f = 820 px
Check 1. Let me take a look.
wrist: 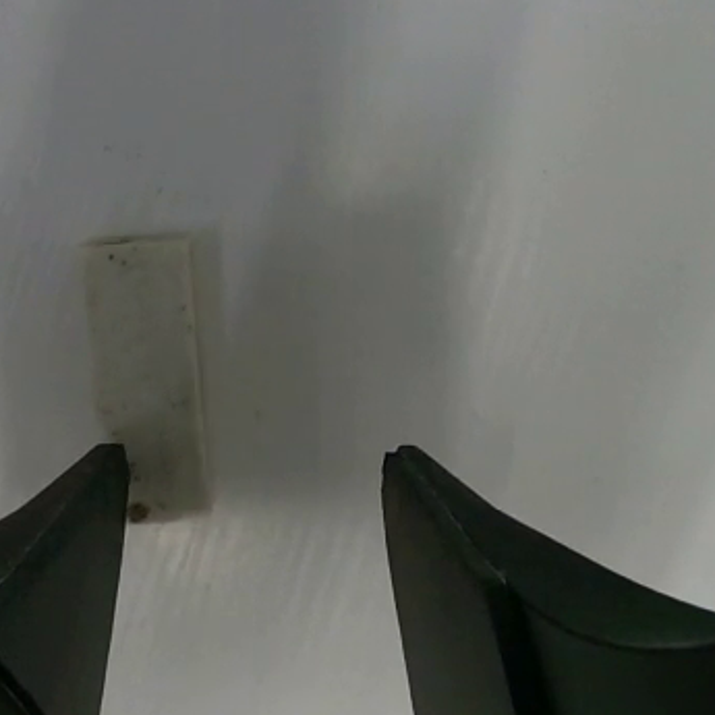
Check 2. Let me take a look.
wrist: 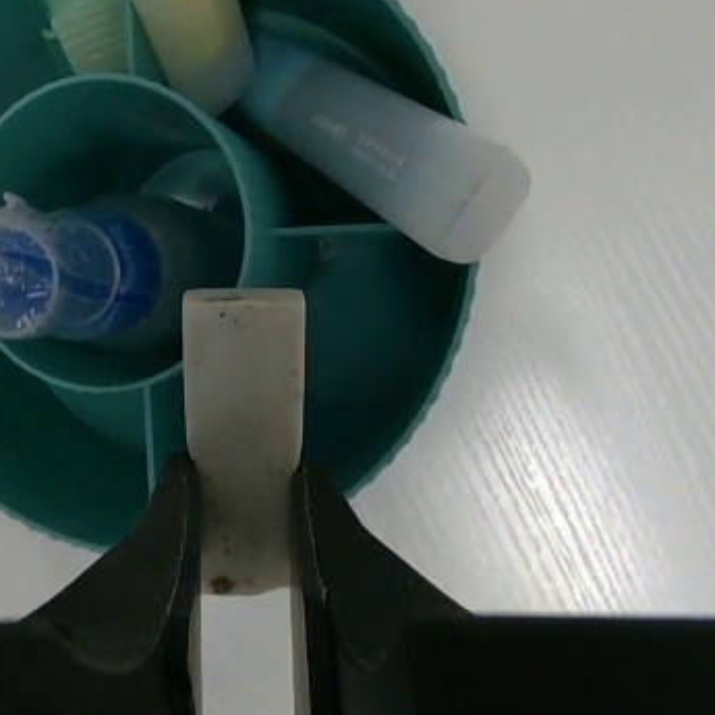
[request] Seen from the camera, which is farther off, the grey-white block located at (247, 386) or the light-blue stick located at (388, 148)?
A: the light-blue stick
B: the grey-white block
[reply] A: the light-blue stick
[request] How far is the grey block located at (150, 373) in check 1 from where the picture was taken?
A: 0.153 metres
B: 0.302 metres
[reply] A: 0.153 metres
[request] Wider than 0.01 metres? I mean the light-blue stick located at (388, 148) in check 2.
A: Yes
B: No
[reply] A: Yes
